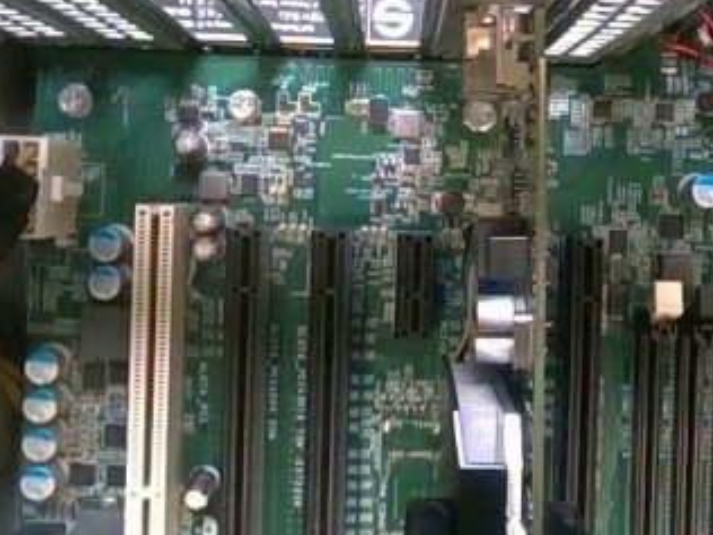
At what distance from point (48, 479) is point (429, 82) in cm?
13.2

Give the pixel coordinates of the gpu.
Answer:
(486, 425)

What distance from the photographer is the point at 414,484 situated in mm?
225

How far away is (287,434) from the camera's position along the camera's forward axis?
22.5 centimetres

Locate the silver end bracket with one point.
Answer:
[486, 50]

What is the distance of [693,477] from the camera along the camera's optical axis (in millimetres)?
220

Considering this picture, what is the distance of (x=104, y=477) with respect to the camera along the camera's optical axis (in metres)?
0.227

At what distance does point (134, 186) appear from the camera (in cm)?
22.4

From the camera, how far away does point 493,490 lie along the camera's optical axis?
4.79 inches

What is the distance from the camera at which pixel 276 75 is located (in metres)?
0.221

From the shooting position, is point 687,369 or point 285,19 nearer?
point 285,19

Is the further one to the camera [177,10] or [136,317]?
[136,317]

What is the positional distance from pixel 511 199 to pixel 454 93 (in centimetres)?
3.0

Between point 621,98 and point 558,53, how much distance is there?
0.098ft

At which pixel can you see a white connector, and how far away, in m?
(154, 378), 0.215 m

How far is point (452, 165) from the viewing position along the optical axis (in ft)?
0.721

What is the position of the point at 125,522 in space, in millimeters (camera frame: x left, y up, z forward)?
(55, -61, 224)

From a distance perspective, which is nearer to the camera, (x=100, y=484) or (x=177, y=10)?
(x=177, y=10)

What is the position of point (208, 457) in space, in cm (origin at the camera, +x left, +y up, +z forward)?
(3.6, -4.6, 22.6)

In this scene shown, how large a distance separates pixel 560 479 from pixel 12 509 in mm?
138
